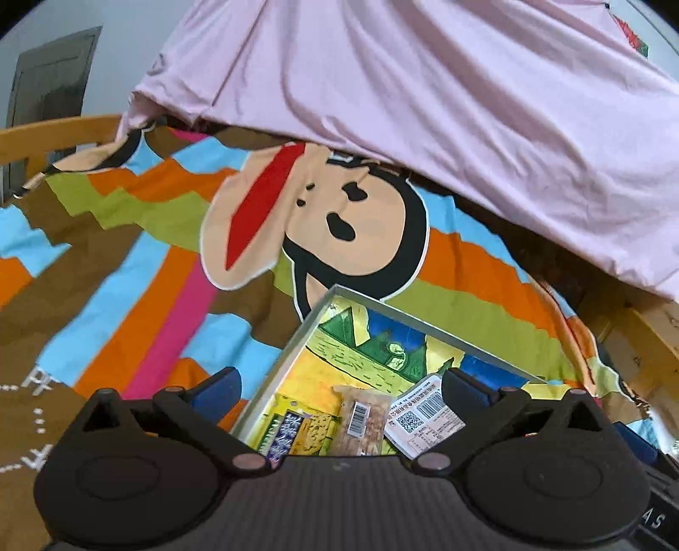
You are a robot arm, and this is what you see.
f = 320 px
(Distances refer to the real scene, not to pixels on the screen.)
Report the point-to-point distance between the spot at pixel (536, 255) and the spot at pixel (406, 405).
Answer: ~501mm
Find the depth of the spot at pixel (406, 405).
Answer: ~297mm
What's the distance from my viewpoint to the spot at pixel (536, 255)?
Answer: ~587mm
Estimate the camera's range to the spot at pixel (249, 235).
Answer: ~348mm
